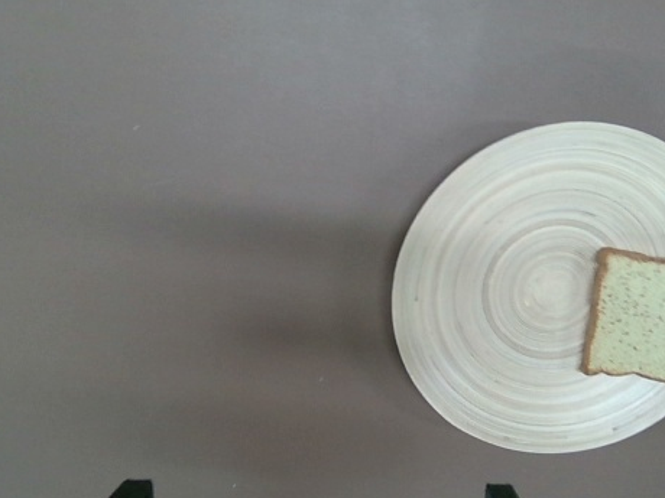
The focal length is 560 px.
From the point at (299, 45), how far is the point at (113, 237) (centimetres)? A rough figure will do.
Roughly 23 cm
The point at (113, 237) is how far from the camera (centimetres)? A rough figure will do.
Roughly 50 cm
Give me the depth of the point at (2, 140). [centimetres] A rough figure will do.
Roughly 49 cm
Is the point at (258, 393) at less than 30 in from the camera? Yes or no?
Yes
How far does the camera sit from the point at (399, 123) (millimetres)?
Roughly 476 mm
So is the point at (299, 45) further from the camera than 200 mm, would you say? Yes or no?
Yes
